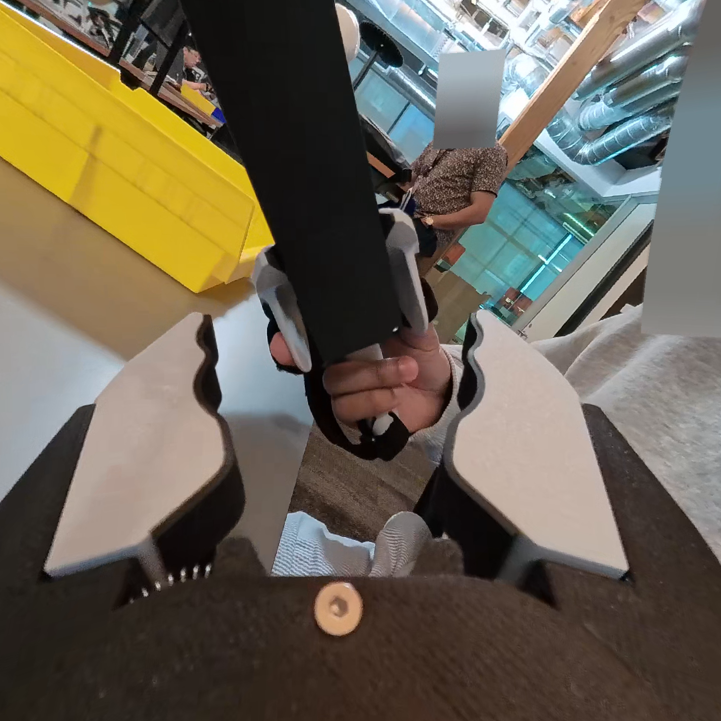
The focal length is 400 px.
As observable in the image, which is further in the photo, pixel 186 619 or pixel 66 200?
pixel 66 200

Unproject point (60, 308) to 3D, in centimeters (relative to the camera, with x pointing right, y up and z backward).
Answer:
(-17.7, 3.1, -22.8)

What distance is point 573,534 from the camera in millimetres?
66

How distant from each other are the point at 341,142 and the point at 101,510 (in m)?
0.139

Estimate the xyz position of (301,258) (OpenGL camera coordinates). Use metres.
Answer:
(-0.026, 0.045, -0.171)

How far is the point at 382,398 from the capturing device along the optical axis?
24.5 centimetres

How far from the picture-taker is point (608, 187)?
3.986 metres

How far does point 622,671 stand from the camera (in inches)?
1.91

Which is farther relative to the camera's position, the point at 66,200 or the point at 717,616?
the point at 66,200

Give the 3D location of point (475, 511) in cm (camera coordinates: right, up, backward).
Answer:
(1.9, -2.5, -7.1)

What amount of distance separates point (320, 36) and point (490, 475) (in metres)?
0.141

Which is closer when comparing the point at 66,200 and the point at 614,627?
the point at 614,627

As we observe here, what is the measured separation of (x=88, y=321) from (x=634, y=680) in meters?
0.277

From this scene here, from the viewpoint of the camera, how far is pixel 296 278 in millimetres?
176

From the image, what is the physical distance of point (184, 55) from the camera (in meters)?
3.231

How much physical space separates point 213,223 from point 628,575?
1.131 feet

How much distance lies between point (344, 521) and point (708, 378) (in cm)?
135.2

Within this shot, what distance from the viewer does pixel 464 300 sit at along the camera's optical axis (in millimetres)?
4664

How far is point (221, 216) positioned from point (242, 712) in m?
0.338

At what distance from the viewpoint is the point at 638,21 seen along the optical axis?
101.54 inches

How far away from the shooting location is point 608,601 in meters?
0.058
